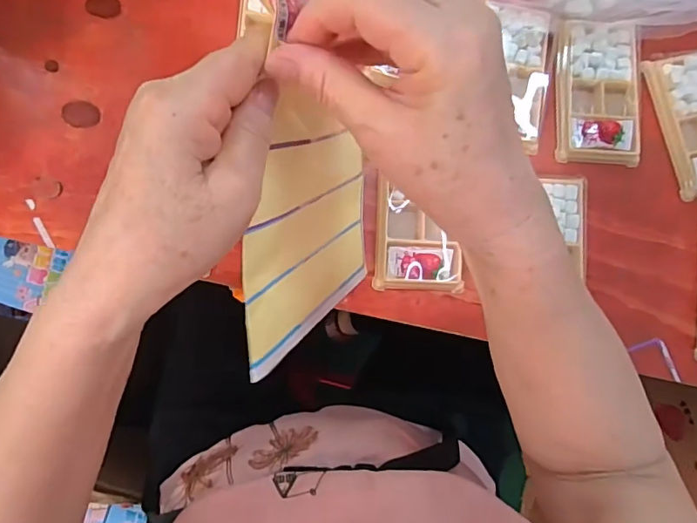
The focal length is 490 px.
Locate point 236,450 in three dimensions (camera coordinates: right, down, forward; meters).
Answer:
(-0.102, 0.171, 0.444)

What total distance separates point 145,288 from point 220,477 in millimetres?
291

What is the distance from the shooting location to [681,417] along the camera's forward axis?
0.69 metres

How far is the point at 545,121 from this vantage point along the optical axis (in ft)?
1.52

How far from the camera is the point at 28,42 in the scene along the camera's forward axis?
41.6 cm

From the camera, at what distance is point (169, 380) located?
1.940ft

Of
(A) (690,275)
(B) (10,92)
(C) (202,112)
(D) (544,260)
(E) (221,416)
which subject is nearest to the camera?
(C) (202,112)

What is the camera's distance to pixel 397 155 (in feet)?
0.68

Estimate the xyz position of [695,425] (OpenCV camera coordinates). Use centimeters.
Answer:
(46.6, 22.1, 67.2)

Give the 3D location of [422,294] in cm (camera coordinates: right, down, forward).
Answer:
(6.4, 2.8, 42.9)

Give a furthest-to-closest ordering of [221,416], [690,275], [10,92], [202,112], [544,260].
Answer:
[221,416], [690,275], [10,92], [544,260], [202,112]

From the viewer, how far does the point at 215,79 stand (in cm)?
19.3

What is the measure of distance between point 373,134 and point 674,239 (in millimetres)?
392

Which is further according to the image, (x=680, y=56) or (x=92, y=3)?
(x=680, y=56)

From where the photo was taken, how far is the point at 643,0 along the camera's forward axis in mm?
461

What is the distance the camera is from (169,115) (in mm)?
182

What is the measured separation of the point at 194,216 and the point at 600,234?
0.38m

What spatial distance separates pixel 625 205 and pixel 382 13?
1.235 ft

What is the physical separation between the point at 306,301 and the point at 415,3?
7.98 inches

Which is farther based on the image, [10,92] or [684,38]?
[684,38]

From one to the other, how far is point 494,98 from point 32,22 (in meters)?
0.42

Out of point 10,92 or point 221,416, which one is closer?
point 10,92

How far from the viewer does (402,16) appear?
0.596 feet
